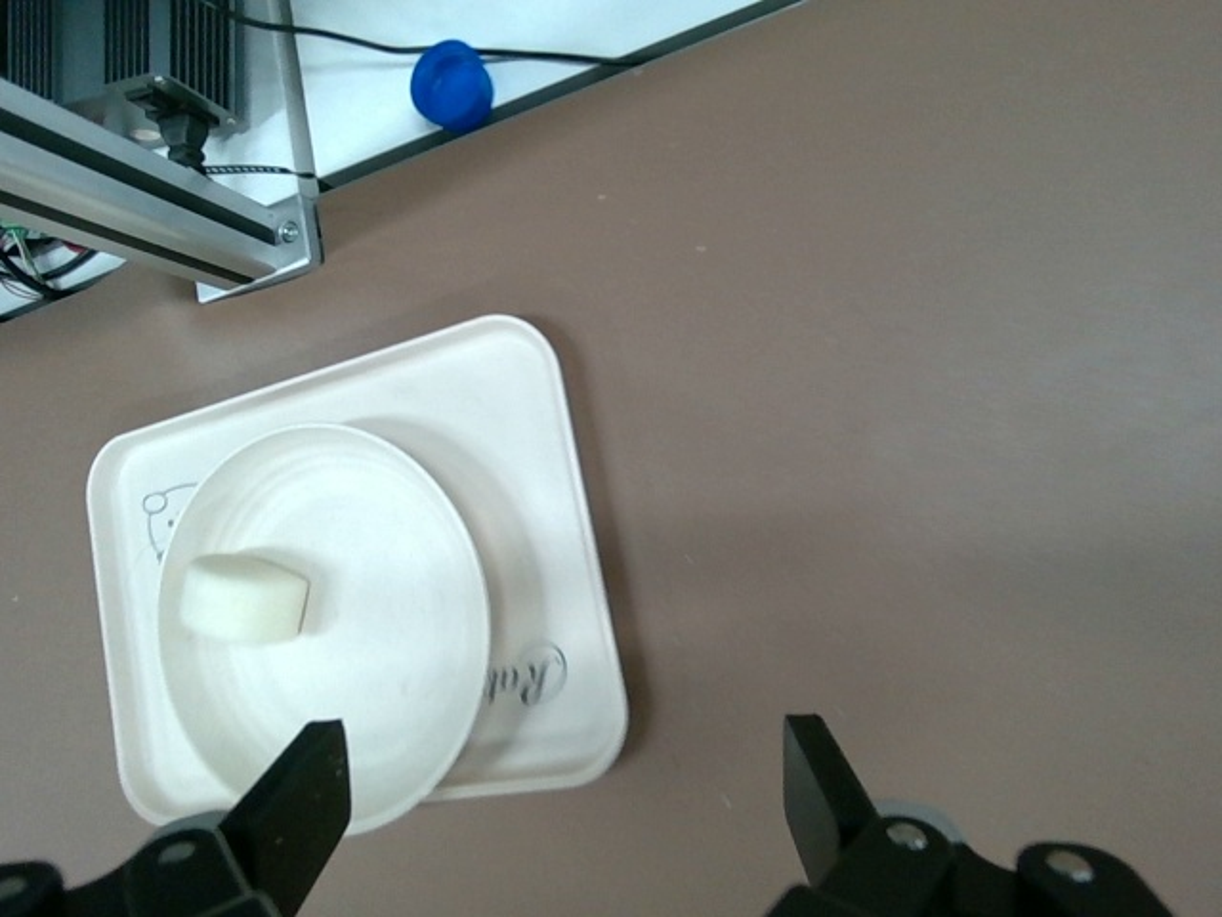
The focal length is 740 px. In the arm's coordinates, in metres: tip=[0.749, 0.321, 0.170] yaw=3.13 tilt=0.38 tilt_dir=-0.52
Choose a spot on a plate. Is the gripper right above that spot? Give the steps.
Plate: at (325, 501)
Spot straight below the gripper: (717, 621)
Offset right in the image ≈ -0.206 m
Offset up in the image ≈ 0.055 m
Image right, in the arm's axes = (cos(yaw), sin(yaw)) = (cos(3.13), sin(3.13)) = (-1.000, 0.012)
Image up, in the arm's axes = (-sin(yaw), cos(yaw)) = (-0.012, -1.000)
Move = offset right * image right + offset up * image up = -0.206 * (-1.000, 0.012) + 0.055 * (-0.012, -1.000) = (0.205, -0.057) m
New position = tip + move = (0.749, 0.321) + (0.205, -0.057) = (0.954, 0.264) m
Length of the move = sqrt(0.205^2 + (-0.057)^2) = 0.213 m
Lined up (within 0.02 m)? 0.213 >= 0.02, so no
